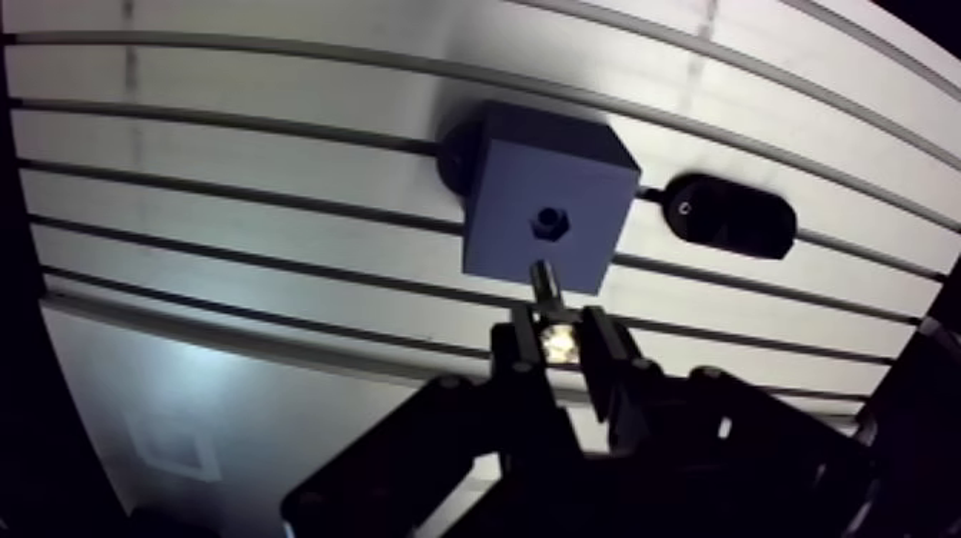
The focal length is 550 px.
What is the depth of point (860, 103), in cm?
28.3
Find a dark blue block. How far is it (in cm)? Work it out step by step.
Pixel: (555, 169)
Edge pixels: (472, 186), (627, 212)
Span in the image = sqrt((627 - 472)^2 + (212 - 186)^2) = 157 px
Actual span: about 7.8 cm
Depth = focal length * actual span / span in the image = 550 * 7.8 / 157 = 27.3 cm
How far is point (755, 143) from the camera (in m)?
0.313
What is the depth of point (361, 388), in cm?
41.2
